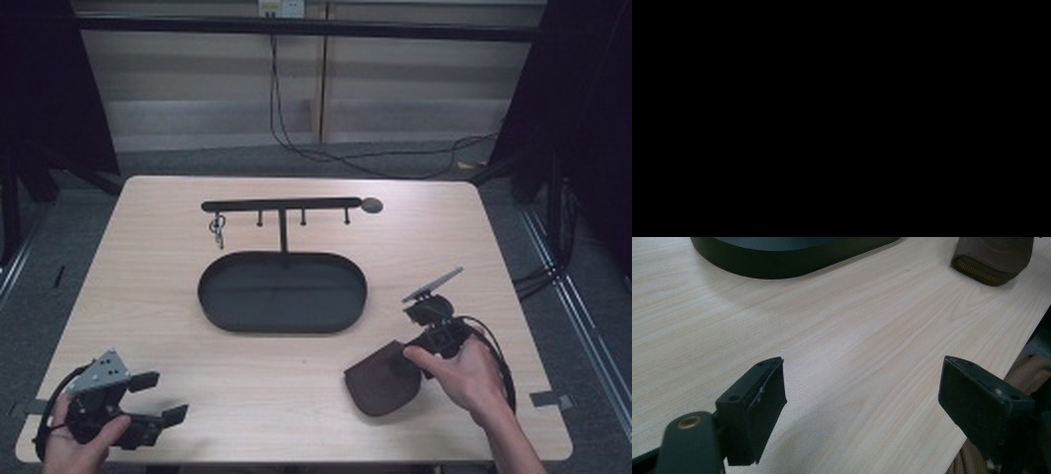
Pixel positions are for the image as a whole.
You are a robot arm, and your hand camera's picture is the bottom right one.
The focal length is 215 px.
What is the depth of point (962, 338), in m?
0.21
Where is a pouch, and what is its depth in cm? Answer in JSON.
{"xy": [993, 259], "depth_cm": 26.1}
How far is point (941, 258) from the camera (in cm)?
29.0
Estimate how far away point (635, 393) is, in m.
0.13
